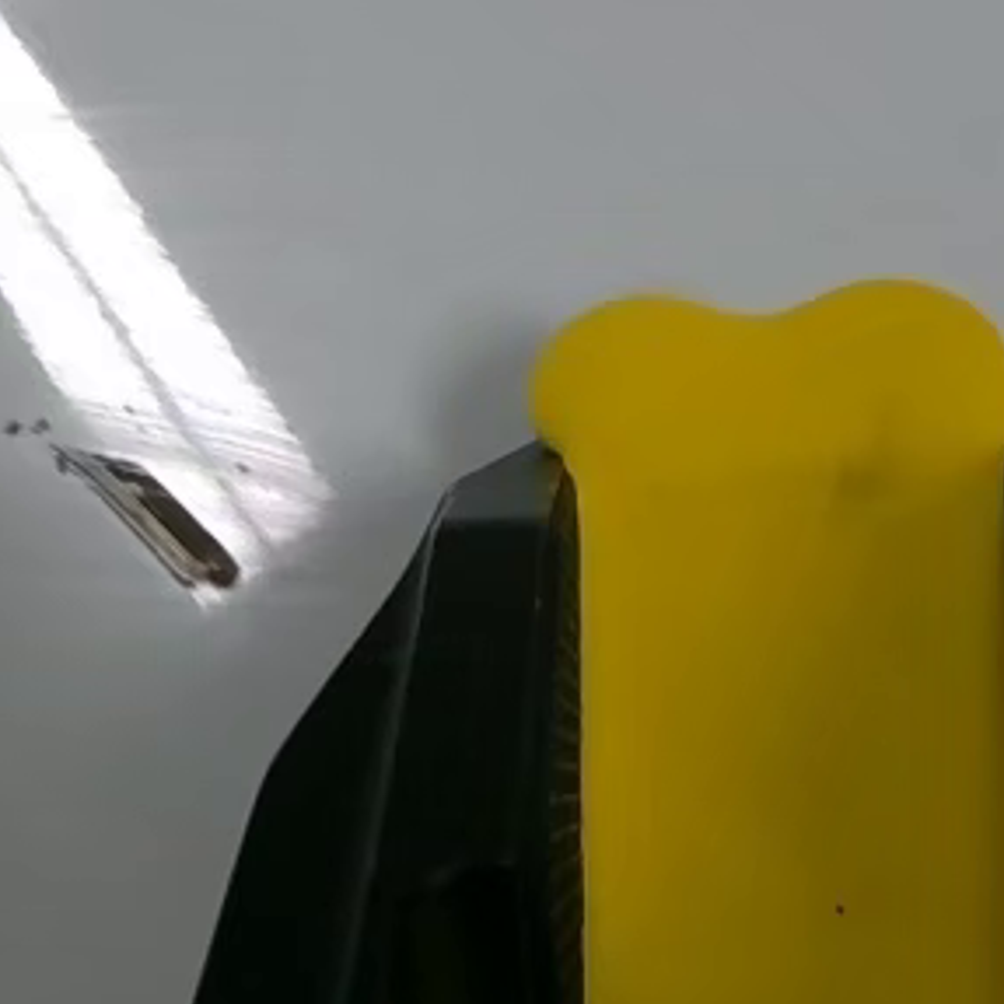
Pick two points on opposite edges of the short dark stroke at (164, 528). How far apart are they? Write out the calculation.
Physical size ≈ 1.6 cm
Endpoints: (83, 449), (226, 588)
Size in pixels = √((226 − 83)² + (588 − 449)²) = 199 px
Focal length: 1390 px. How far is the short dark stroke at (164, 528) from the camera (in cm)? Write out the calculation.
Distance = focal length × physical size ÷ size in pixels = 1390 × 1.6 ÷ 199 = 11.2 cm
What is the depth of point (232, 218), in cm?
11.8
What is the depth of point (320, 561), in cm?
11.0
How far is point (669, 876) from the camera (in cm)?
7.7
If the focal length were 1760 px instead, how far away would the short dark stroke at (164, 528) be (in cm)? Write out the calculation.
Distance = focal length × physical size ÷ size in pixels = 1760 × 1.6 ÷ 199 = 14.2 cm
